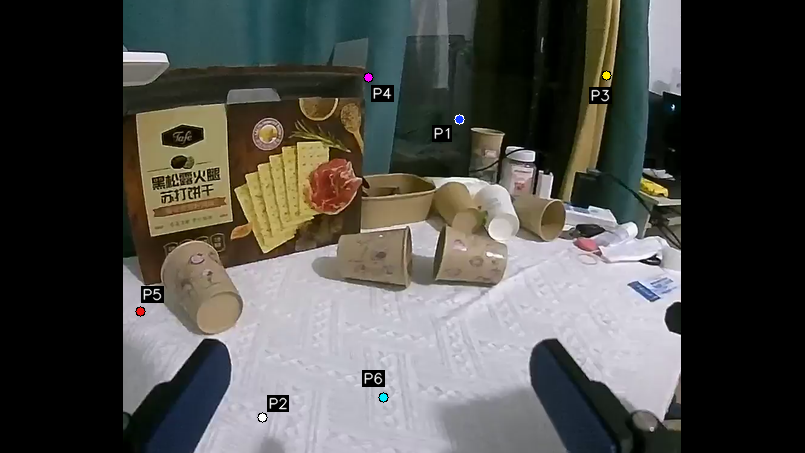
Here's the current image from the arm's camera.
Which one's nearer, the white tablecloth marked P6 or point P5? The white tablecloth marked P6
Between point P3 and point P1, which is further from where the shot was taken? Point P1
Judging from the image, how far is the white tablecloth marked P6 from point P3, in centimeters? 115.9cm
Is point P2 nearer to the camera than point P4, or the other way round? Point P2
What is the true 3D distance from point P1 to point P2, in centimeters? 136.6cm
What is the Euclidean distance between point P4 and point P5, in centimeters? 49.2cm
